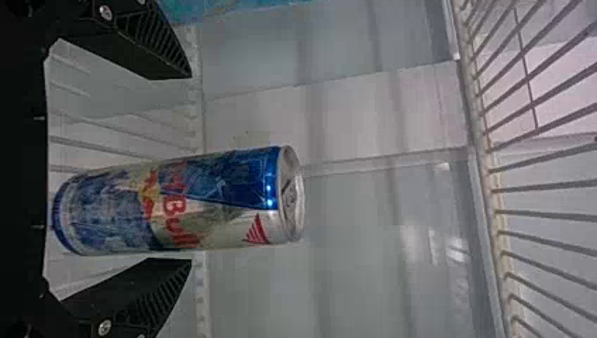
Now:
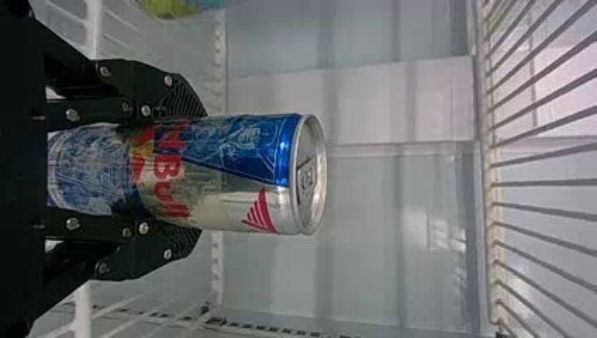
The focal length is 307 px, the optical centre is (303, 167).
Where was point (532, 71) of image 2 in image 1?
[525, 69]
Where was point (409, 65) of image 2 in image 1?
[392, 74]
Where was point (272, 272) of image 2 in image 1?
[266, 305]
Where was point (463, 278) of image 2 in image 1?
[469, 291]
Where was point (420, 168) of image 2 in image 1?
[414, 179]
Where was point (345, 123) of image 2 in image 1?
[332, 138]
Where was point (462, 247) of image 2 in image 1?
[466, 258]
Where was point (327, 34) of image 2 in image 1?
[305, 48]
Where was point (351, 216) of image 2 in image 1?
[346, 236]
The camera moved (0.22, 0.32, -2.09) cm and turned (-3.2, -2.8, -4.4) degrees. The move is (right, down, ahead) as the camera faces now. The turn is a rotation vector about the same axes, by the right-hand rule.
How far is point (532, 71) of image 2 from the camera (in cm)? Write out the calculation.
Match in image 1: (525, 69)
Lens distortion: small
Corrected for the turn = (525, 69) rotated by (3.2, 2.8, 4.4) degrees = (561, 65)
Shift in x = 561 − 532 = 29 px
Pixels from centre = 561 − 303 = 258 px
Depth = (focal length × move right − pixels from centre × move ahead) / shift = (307 × 0.22 − 258 × (-2.09)) / 29 = (67.54 − (-539.22)) / 29 = 606.76 / 29 = 20.9 cm
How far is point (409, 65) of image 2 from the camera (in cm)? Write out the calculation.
Match in image 1: (392, 74)
Lens distortion: small
Corrected for the turn = (392, 74) rotated by (3.2, 2.8, 4.4) degrees = (418, 61)
Shift in x = 418 − 409 = 9 px, too small to triangulate
Depth ≈ 31.0 cm
